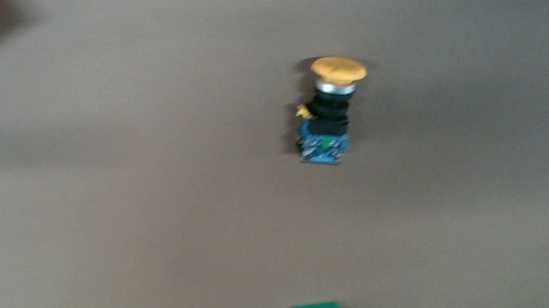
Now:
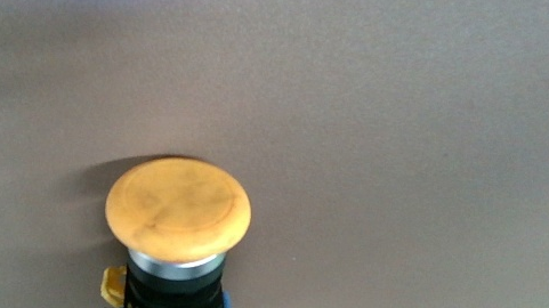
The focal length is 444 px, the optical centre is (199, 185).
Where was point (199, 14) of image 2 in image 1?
[352, 0]
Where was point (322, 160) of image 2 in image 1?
[388, 64]
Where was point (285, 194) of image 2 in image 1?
[372, 79]
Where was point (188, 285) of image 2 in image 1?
[338, 98]
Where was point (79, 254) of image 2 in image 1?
[282, 99]
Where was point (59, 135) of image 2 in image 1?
[292, 41]
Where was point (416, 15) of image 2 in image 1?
[429, 6]
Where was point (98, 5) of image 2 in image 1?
out of view
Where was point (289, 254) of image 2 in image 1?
[369, 112]
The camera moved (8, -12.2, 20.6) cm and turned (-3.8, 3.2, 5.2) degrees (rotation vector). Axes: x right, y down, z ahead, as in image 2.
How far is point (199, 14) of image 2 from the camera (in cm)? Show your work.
Same point in image 1: (352, 0)
Lens distortion: small
Corrected for the turn = (352, 0) rotated by (3.8, -3.2, -5.2) degrees = (310, -44)
Disparity in x = 310 - 199 = 111 px
Pixels from centre = 310 - 199 = 111 px
Depth = (focal length · move right - pixels from centre · move ahead) / disparity = (444 · 8 - 111 · 20.6) / 111 = (3552 - 2286.6) / 111 = 1265.4 / 111 = 11.4 cm
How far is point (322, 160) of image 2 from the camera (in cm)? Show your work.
Same point in image 1: (388, 64)
Lens distortion: small
Corrected for the turn = (388, 64) rotated by (3.8, -3.2, -5.2) degrees = (350, 19)
Disparity in y = 19 - 160 = -141 px
Pixels from centre = 19 - 185 = -166 px
Depth = (focal length · move down - pixels from centre · move ahead) / disparity = (444 · (-12.2) - (-166) · 20.6) / (-141) = (-5416.8 - (-3419.6)) / (-141) = -1997.2 / (-141) = 14.2 cm
